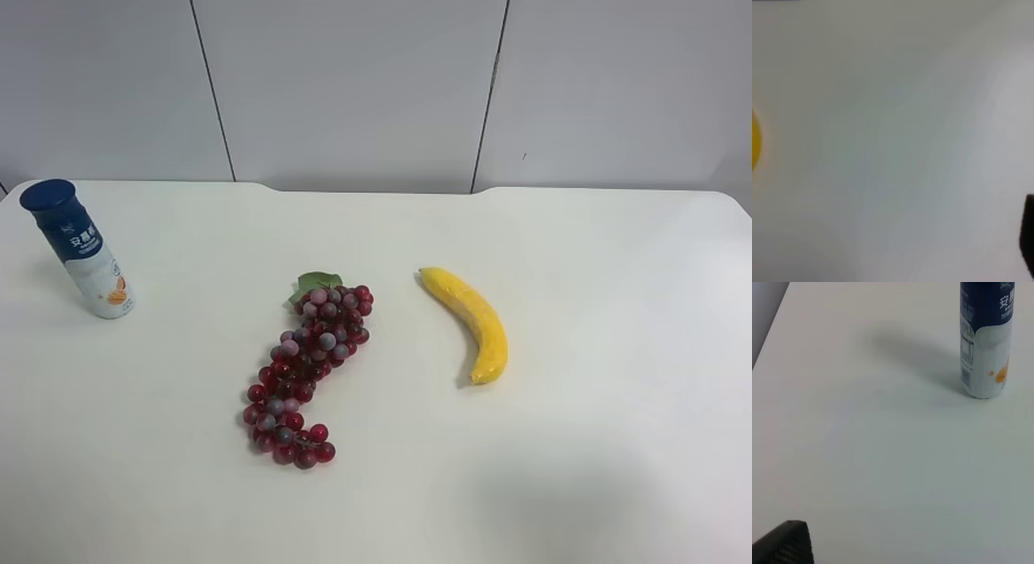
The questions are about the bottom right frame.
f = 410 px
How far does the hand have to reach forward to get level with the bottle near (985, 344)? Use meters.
Approx. 0.254 m.

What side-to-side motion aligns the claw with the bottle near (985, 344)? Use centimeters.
Right: 2.2 cm.

